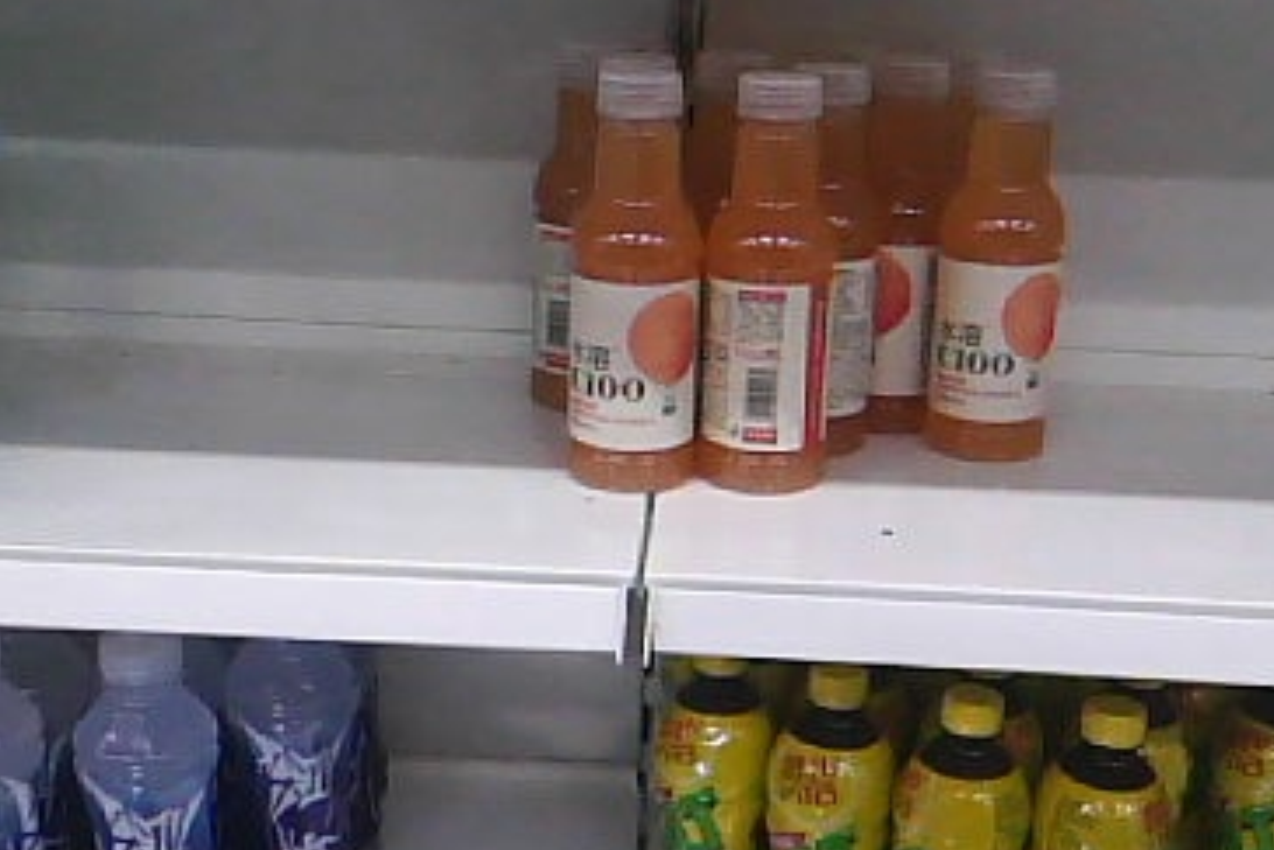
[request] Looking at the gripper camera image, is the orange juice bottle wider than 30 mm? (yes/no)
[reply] yes
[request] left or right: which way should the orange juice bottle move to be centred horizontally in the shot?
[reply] left
